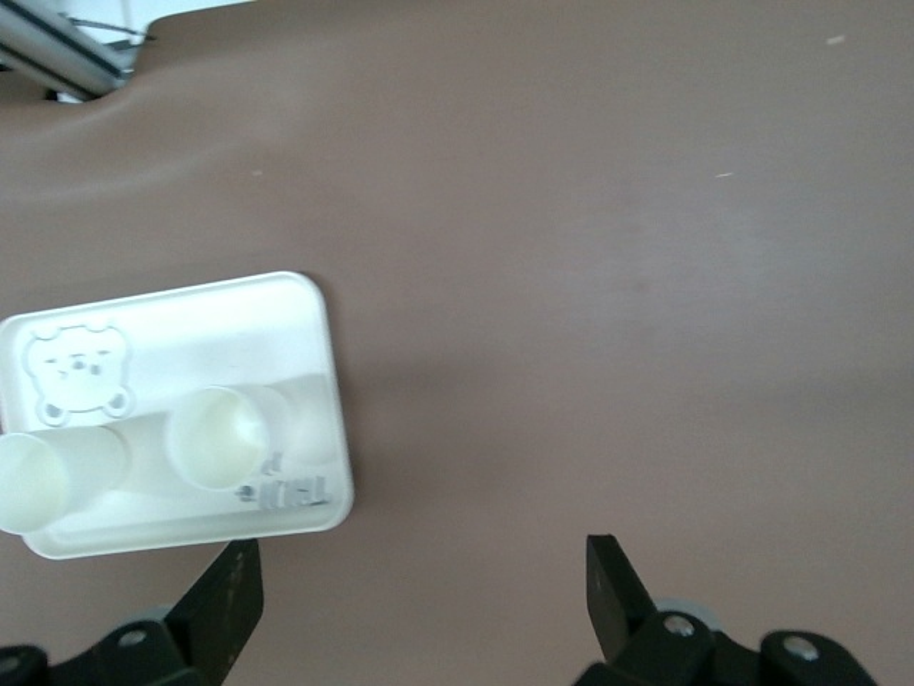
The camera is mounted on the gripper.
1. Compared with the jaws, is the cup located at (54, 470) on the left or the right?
left
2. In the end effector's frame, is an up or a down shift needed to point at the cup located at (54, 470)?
down
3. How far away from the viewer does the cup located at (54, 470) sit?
40.6 cm
